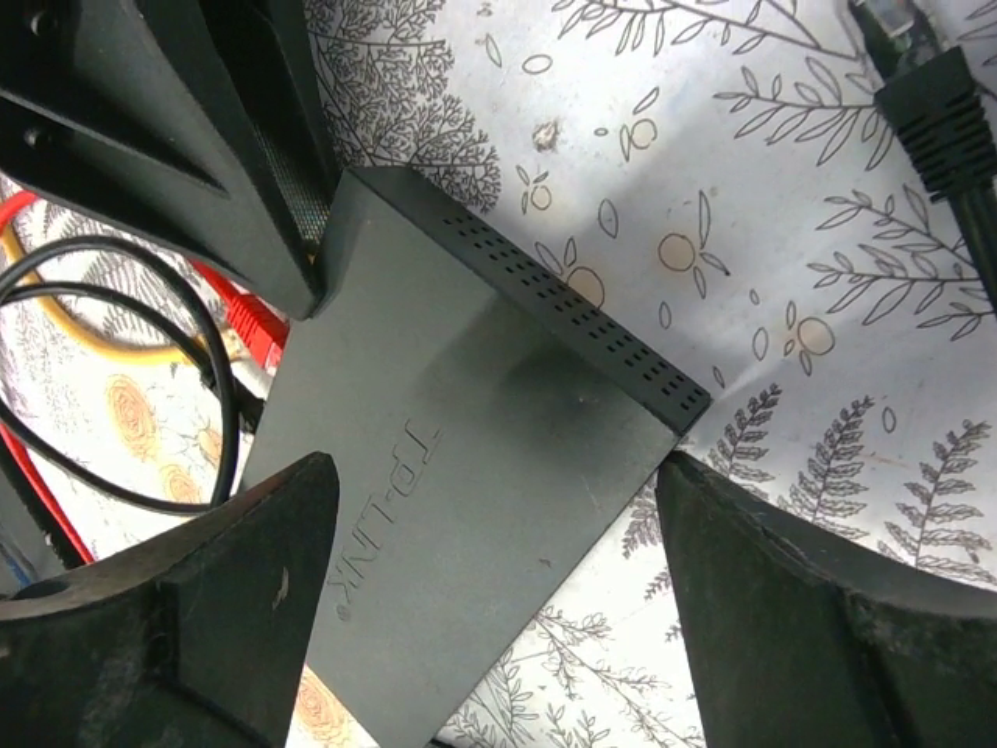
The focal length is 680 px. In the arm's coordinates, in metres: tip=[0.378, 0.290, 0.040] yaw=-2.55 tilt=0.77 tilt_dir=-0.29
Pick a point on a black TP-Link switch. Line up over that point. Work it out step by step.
Black TP-Link switch: at (494, 412)
Spot straight below the gripper: (512, 452)
Offset right in the image ≈ -0.005 m
Offset up in the image ≈ 0.009 m
Image right, in the arm's axes = (cos(yaw), sin(yaw)) = (cos(-2.55), sin(-2.55)) = (-0.830, -0.558)
Image up, in the arm's axes = (-sin(yaw), cos(yaw)) = (0.558, -0.830)
Move = offset right · image right + offset up · image up = -0.005 · (-0.830, -0.558) + 0.009 · (0.558, -0.830) = (0.009, -0.005) m
Goal = tip + move = (0.378, 0.290) + (0.009, -0.005) = (0.387, 0.285) m
Length of the move = √(0.009² + (-0.005)²) = 0.010 m
Lined up before moving (within 0.02 m)? 0.010 < 0.02, so yes
